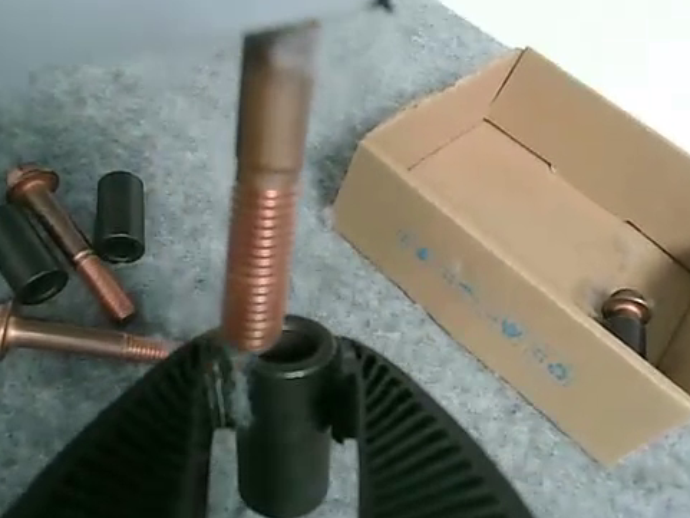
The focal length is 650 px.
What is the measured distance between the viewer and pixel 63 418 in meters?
0.207

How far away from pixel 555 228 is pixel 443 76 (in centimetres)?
13.8

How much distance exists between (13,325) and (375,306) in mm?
141

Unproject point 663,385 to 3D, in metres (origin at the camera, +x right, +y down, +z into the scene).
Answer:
(0.108, 0.043, 0.227)

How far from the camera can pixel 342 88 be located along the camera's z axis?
1.256ft

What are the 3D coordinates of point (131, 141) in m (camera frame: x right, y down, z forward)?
(-0.098, -0.054, 0.292)

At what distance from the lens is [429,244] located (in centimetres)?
26.7

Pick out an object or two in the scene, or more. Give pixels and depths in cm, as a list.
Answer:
- black sleeve (284, 439): 11.7 cm

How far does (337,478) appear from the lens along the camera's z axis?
0.227 metres

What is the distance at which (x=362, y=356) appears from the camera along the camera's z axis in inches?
4.74

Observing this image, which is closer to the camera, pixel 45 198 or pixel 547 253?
pixel 45 198

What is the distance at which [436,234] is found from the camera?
0.262 meters

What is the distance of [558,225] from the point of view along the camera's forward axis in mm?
371

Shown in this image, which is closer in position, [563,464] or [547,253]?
[563,464]

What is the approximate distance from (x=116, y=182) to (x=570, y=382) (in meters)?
0.196

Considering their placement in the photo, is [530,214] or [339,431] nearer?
[339,431]

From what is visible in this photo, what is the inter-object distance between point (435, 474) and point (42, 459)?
0.151 m

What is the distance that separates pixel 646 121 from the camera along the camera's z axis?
46.1cm
